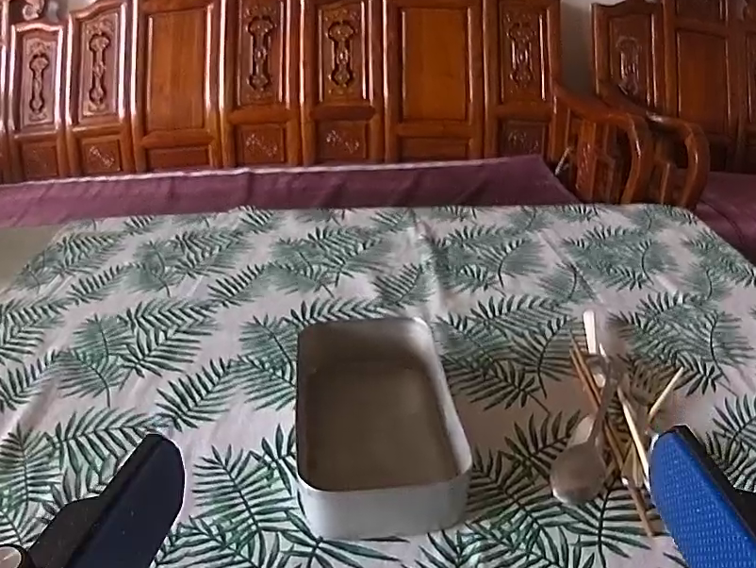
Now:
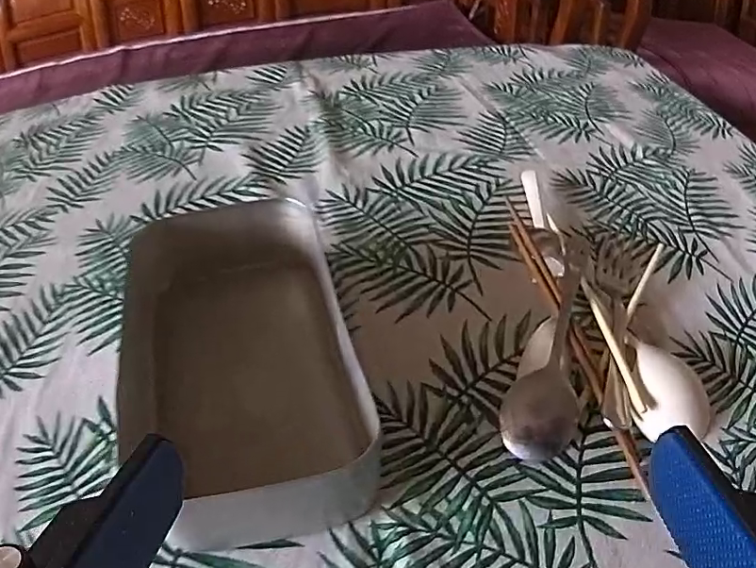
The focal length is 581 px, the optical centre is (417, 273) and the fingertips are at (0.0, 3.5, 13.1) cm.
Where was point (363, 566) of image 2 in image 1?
[449, 556]
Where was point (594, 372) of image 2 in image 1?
[619, 451]
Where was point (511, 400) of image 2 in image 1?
[558, 465]
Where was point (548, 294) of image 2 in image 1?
[592, 398]
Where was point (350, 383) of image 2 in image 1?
[449, 445]
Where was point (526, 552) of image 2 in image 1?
[560, 559]
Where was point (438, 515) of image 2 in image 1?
[503, 531]
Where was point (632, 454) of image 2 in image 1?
[641, 506]
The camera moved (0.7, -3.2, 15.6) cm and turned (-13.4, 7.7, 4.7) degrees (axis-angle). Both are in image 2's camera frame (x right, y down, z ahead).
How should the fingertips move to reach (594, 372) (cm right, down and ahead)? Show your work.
Match in image 1: (619, 451)
Lens distortion: too large to triangulate
Estimated depth ≈ 32.4 cm
Right of the camera ≈ 10.3 cm
Down from the camera ≈ 5.7 cm
From the fingertips = (right, down, depth) − fingertips = (10.3, 5.7, 32.4) − (0.0, 3.5, 13.1) = (10.3, 2.2, 19.3) cm
Is that point where the fingertips would close? no
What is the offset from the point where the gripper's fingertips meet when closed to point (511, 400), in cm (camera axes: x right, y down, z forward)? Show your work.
Match in image 1: (558, 465)
Lens distortion: too large to triangulate
Estimated depth ≈ 30.6 cm
Right of the camera ≈ 5.1 cm
Down from the camera ≈ 6.8 cm
From the fingertips = (right, down, depth) − fingertips = (5.1, 6.8, 30.6) − (0.0, 3.5, 13.1) = (5.1, 3.3, 17.5) cm
Is that point where the fingertips would close? no
